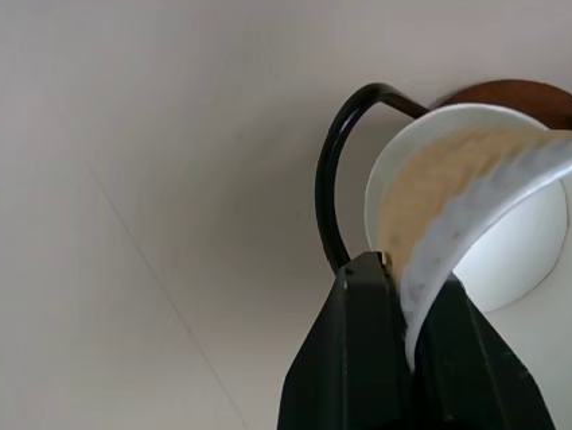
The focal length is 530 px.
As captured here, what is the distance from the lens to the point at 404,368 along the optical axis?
0.06 m

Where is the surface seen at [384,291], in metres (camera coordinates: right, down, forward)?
(0.014, 0.011, 0.072)

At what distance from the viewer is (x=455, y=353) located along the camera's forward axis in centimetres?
6.2

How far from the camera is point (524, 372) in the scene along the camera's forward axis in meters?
0.06

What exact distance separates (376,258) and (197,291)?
0.29 m

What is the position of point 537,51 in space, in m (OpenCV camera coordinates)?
(0.127, -0.083, 0.258)

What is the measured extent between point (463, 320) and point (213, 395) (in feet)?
1.08

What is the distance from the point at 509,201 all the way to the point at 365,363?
2.6 centimetres

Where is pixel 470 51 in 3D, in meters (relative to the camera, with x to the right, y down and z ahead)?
(0.096, -0.085, 0.270)

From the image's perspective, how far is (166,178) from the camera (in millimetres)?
357

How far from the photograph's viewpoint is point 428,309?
0.217 feet

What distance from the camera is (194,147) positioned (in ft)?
1.13

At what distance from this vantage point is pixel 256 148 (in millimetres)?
325

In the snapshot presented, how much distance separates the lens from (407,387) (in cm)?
6.1

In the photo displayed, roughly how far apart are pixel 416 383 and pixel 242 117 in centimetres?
27.8

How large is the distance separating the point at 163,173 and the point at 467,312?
311 millimetres

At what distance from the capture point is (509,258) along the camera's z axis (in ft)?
0.55
